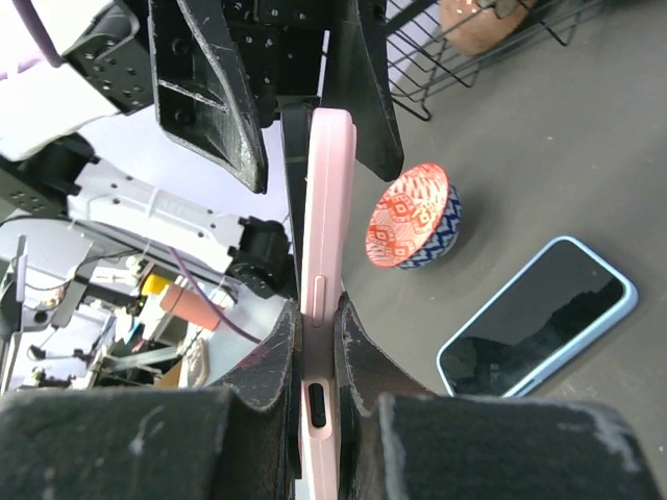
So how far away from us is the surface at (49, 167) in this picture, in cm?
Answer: I'd estimate 44.1 centimeters.
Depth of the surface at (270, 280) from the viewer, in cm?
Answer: I'd say 54.5 centimeters.
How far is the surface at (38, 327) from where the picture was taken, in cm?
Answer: 80.9 centimeters or so.
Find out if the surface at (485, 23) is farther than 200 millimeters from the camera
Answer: Yes
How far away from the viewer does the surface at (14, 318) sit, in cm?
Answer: That's 63.1 centimeters.
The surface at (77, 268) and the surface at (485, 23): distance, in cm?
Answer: 82.0 centimeters or so.
